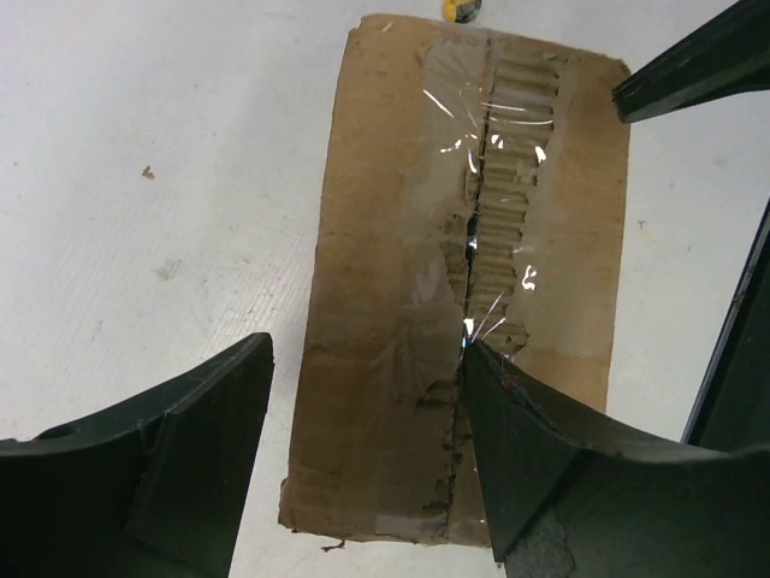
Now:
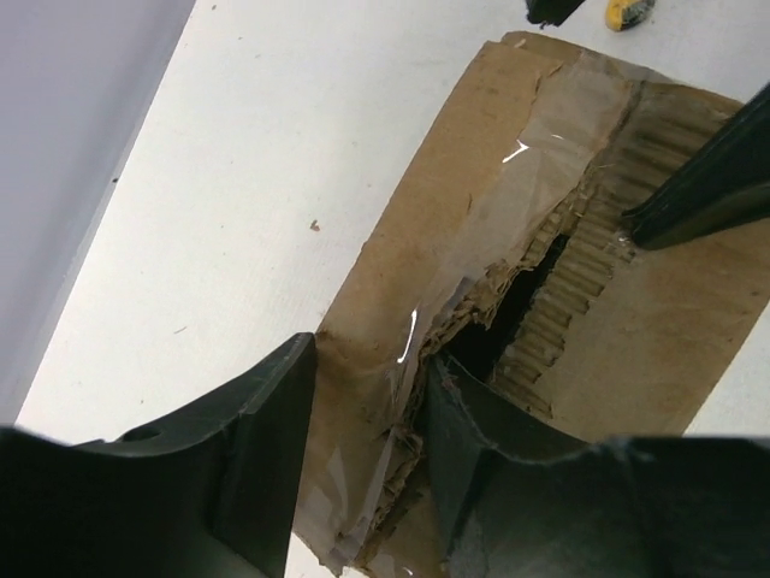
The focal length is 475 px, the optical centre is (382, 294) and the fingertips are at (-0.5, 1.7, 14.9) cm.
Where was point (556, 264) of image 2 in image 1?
[480, 207]
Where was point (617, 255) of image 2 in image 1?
[525, 183]
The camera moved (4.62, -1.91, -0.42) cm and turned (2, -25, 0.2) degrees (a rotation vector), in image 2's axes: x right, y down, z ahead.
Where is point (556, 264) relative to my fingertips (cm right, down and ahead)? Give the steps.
Same point in image 1: (480, 207)
Lens distortion: small
Without the rotation = (480, 207) rotated by (-2, 25, -0.2) degrees = (733, 206)
Parallax in x = 733 - 556 = 177 px
Pixels from centre = 733 - 382 = 351 px
Depth = (focal length · move right - pixels from centre · move ahead) / parallax = (475 · 4.62 - 351 · (-0.42)) / 177 = (2194.5 - (-147.42)) / 177 = 2341.92 / 177 = 13.2 cm
Right of the camera = (x - centre x) · depth / focal length = (556 - 382) · 13.2 / 475 = 4.8 cm
Down from the camera = (y - centre y) · depth / focal length = (264 - 294) · 13.2 / 475 = -0.8 cm
From the fingertips = (right, down, depth) - fingertips = (4.8, -0.8, 13.2) - (-0.5, 1.7, 14.9) = (5.3, -2.5, -1.7) cm
Between the fingers? no
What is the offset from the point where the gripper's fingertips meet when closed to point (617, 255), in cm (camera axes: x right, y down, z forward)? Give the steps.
Same point in image 1: (525, 183)
Lens distortion: small
Without the rotation = (525, 183) rotated by (-2, 25, -0.2) degrees = (803, 171)
Parallax in x = 803 - 617 = 186 px
Pixels from centre = 803 - 382 = 421 px
Depth = (focal length · move right - pixels from centre · move ahead) / parallax = (475 · 4.62 - 421 · (-0.42)) / 186 = (2194.5 - (-176.82)) / 186 = 2371.32 / 186 = 12.7 cm
Right of the camera = (x - centre x) · depth / focal length = (617 - 382) · 12.7 / 475 = 6.3 cm
Down from the camera = (y - centre y) · depth / focal length = (255 - 294) · 12.7 / 475 = -1.0 cm
From the fingertips = (right, down, depth) - fingertips = (6.3, -1.0, 12.7) - (-0.5, 1.7, 14.9) = (6.8, -2.7, -2.2) cm
Between the fingers? no
